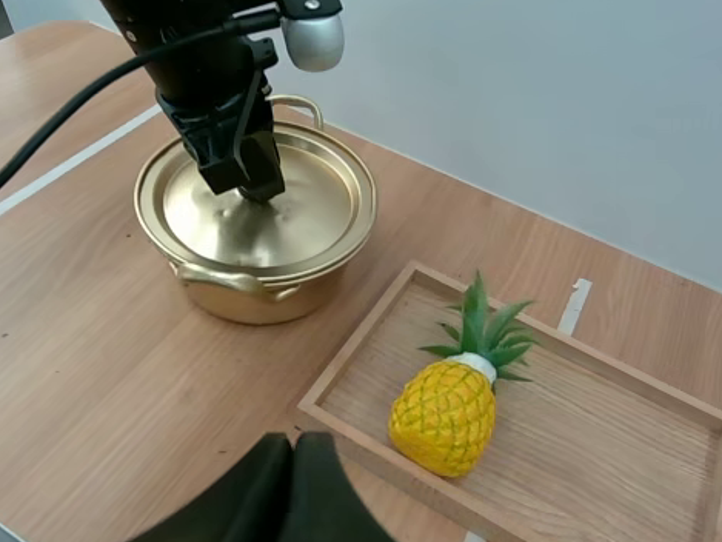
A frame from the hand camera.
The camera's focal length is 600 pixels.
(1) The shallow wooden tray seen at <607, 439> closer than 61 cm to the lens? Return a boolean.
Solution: True
